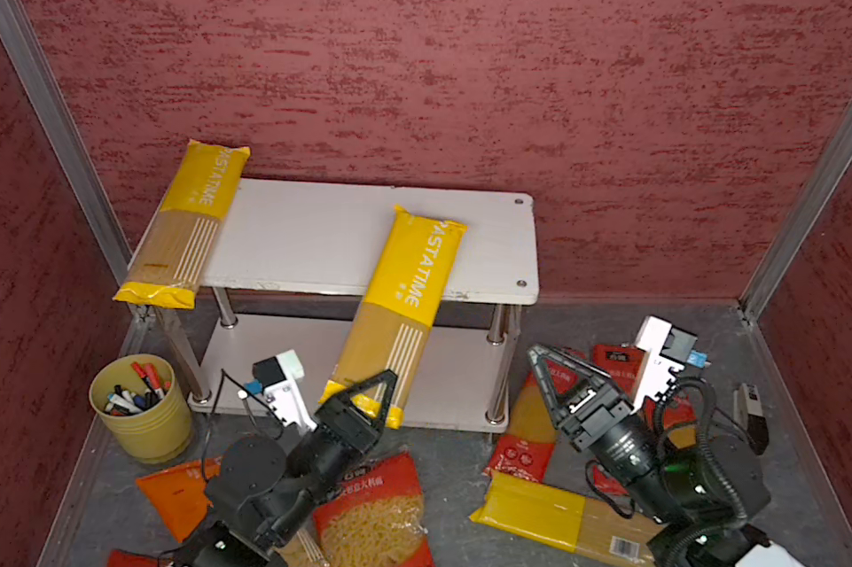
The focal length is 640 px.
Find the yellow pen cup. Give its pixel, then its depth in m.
(139, 398), 0.980 m
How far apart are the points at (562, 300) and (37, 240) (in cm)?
89.9
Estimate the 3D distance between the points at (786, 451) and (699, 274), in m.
0.369
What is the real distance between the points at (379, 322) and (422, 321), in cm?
5.1
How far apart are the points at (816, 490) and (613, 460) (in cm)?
62.5
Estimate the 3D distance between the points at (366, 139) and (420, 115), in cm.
9.1
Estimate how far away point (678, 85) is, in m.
0.934
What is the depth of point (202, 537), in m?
0.589
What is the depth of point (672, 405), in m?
0.602
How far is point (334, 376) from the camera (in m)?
0.680
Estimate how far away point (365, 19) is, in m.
0.852
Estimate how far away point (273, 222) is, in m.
0.841
